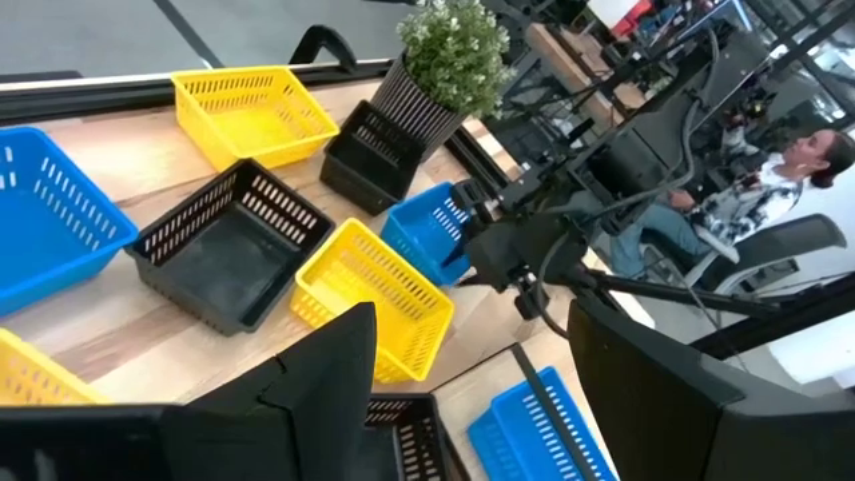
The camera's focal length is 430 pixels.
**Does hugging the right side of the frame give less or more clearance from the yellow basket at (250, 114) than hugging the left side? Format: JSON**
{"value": "more"}

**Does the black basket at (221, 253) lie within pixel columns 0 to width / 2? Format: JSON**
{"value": "yes"}

